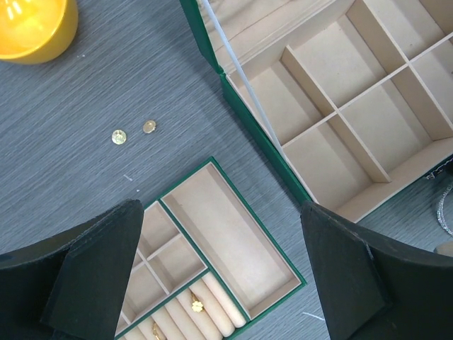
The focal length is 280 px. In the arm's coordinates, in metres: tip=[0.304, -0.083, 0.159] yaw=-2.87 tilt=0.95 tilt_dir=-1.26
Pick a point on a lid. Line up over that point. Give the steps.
Lid: pixel (252, 24)
Where the gripper would land: (230, 198)
Gap right in the picture ≈ 0.021 m
Gap up in the picture ≈ 0.151 m
Picture right, in the arm's axes = (cos(yaw), sin(yaw)) = (cos(-2.87), sin(-2.87)) = (-0.963, -0.268)
Picture up, in the arm's axes = (-sin(yaw), cos(yaw)) = (0.268, -0.963)
Move = gap right × picture right + gap up × picture up = 0.021 × (-0.963, -0.268) + 0.151 × (0.268, -0.963) = (0.020, -0.151) m
Goal = tip + move = (0.304, -0.083) + (0.020, -0.151) = (0.324, -0.234) m
Length of the move = √(0.020² + (-0.151)²) = 0.152 m
Lined up before the move (within 0.02 m)? 0.152 ≥ 0.02, so no
